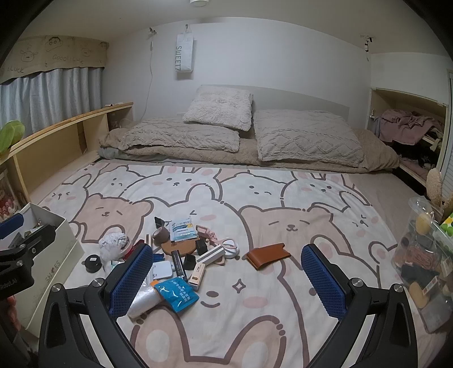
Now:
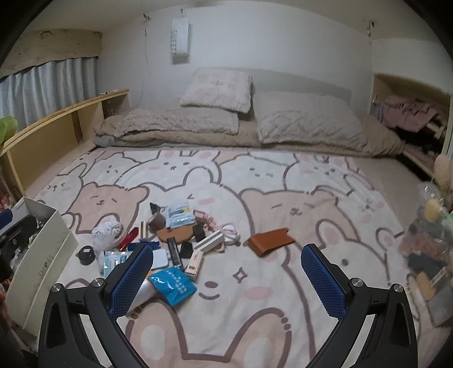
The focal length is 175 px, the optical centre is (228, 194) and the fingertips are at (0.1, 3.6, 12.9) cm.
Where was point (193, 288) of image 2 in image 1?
[195, 297]
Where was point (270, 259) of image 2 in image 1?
[267, 272]
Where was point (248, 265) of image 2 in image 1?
[246, 277]
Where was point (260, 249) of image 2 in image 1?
[258, 262]
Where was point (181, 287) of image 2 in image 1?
[185, 296]
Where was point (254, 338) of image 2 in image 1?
[252, 342]
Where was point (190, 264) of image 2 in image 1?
[193, 275]
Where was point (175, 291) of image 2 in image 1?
[179, 299]
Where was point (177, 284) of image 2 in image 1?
[181, 293]
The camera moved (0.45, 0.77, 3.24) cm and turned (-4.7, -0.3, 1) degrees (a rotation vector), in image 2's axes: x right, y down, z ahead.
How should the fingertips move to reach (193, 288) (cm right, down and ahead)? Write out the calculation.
Same point in image 1: (195, 297)
Lens distortion: too large to triangulate
Depth ≈ 27.4 cm
Right of the camera ≈ -6.2 cm
Down from the camera ≈ 16.7 cm
Offset = (right, down, depth) - fingertips = (-6.2, 16.7, 27.4) - (0.1, 3.6, 12.9) = (-6.3, 13.1, 14.5) cm
Is that point where the fingertips would close? no
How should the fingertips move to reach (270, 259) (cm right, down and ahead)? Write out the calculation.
Same point in image 1: (267, 272)
Lens distortion: small
With the camera's turn undone = (267, 272) rotated by (4.7, 0.3, -1) degrees = (268, 255)
Shift in y = 255 - 259 = -4 px, too small to triangulate
Depth ≈ 33.6 cm
Right of the camera ≈ 8.8 cm
Down from the camera ≈ 13.3 cm
Offset = (right, down, depth) - fingertips = (8.8, 13.3, 33.6) - (0.1, 3.6, 12.9) = (8.7, 9.7, 20.7) cm
Is that point where the fingertips would close? no
